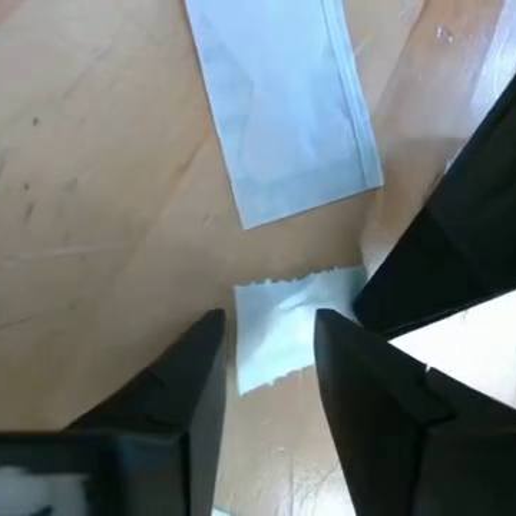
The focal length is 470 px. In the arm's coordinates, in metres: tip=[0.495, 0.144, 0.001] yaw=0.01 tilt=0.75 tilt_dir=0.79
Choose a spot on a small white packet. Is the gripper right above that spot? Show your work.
Small white packet: pixel (284, 323)
Spot straight below the gripper: (257, 335)
Error right in the image ~ 0.009 m
Error up in the image ~ 0.003 m
Image right, in the arm's axes = (cos(yaw), sin(yaw)) = (cos(0.01), sin(0.01)) = (1.000, 0.010)
Image up, in the arm's axes = (-sin(yaw), cos(yaw)) = (-0.010, 1.000)
Move = error right * image right + error up * image up = 0.009 * (1.000, 0.010) + 0.003 * (-0.010, 1.000) = (0.009, 0.003) m
Goal = tip + move = (0.495, 0.144) + (0.009, 0.003) = (0.504, 0.147) m
Distance to move = sqrt(0.009**2 + 0.003**2) = 0.009 m
Lined up (within 0.02 m)? 0.009 < 0.02, so yes
